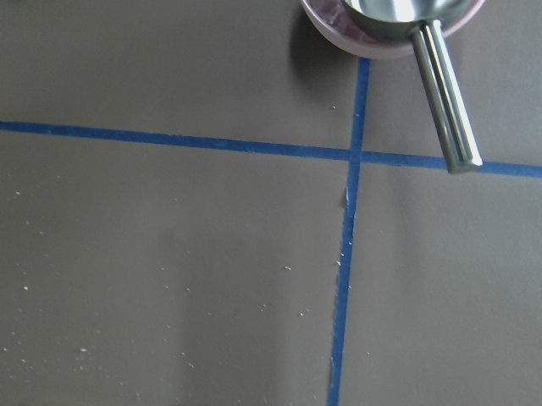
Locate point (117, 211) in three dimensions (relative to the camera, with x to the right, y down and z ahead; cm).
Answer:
(-14.8, 1.0, 37.5)

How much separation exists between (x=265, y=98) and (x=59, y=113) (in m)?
0.205

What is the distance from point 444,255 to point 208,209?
0.213 metres

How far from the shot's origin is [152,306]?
1.204 ft

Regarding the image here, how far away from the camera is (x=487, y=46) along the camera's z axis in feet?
1.118

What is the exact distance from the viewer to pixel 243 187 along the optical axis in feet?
1.185

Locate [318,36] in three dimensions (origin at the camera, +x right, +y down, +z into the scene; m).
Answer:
(0.042, -0.151, 0.359)

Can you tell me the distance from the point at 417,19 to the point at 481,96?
11.7cm

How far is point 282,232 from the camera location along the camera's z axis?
355mm

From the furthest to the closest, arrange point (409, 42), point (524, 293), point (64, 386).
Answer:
point (64, 386)
point (524, 293)
point (409, 42)

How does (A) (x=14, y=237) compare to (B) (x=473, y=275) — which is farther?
(A) (x=14, y=237)

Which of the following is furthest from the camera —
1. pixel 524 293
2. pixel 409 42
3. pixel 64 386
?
pixel 64 386

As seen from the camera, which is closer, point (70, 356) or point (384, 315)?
point (384, 315)

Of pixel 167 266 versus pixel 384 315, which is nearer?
pixel 384 315

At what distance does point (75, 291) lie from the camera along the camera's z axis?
1.235 ft

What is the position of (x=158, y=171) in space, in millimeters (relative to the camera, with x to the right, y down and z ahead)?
(-107, -29, 372)

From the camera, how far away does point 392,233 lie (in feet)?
1.127

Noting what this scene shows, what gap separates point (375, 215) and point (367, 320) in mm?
92

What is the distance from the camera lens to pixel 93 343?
37.2 cm

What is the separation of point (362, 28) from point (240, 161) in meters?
0.154

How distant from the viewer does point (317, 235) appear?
0.351m

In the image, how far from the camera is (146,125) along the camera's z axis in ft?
1.231

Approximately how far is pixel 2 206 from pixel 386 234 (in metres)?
0.372
